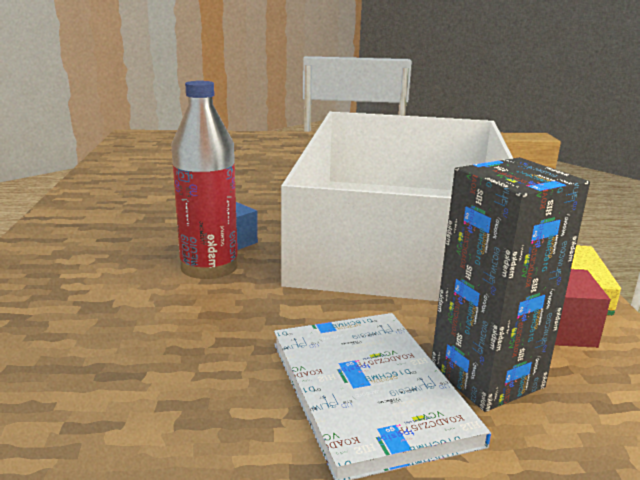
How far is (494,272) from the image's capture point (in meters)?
0.46

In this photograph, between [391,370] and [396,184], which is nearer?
[391,370]

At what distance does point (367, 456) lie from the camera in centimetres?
42.6

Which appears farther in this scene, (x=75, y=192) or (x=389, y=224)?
(x=75, y=192)

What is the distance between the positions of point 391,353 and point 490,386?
9.4 cm

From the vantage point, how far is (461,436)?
17.61 inches

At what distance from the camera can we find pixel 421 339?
1.944ft

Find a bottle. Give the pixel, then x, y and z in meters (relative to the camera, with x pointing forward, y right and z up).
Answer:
(204,188), at (0.652, -0.125, 0.056)

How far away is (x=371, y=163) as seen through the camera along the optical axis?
3.280 ft

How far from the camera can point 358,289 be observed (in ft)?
2.21

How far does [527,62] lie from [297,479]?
13.830 feet

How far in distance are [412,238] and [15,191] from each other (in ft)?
10.65

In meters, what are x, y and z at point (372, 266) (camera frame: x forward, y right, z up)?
(0.658, 0.057, -0.029)

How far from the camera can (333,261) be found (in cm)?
66.3

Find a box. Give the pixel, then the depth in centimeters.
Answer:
[505,277], 44.6 centimeters

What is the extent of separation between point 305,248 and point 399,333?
150mm

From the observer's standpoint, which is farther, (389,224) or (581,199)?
(389,224)

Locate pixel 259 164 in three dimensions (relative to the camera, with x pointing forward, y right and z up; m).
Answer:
(1.112, -0.111, 0.139)

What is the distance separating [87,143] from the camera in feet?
12.34
